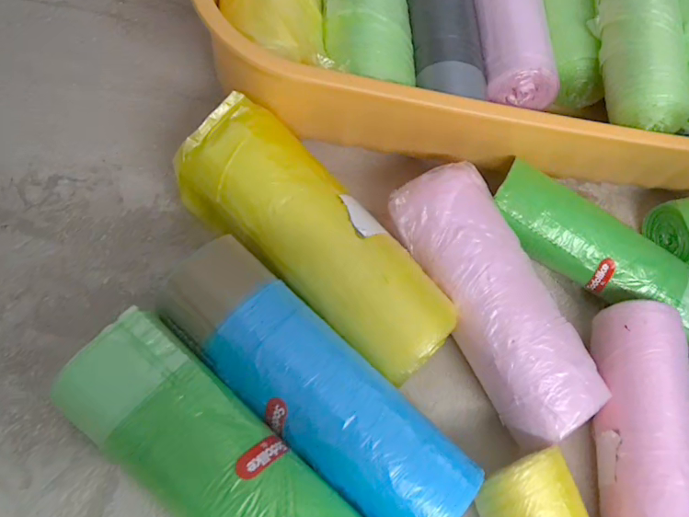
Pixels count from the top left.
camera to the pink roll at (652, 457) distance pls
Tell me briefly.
26.0 cm, roughly.
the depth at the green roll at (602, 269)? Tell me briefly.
Close to 30.8 cm.
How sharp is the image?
Slightly soft and blurry
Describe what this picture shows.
Several colourful rolls that look like plastic bags lie on a grey surface, with more rolls in an orange-yellow container behind them.
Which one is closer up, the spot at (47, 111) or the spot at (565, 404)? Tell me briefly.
The spot at (565, 404) is closer to the camera.
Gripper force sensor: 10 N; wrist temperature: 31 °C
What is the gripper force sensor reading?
10 N
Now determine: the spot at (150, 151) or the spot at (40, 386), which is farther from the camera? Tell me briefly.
The spot at (150, 151) lies farther out.
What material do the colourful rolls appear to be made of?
They appear to be made of thin plastic film.
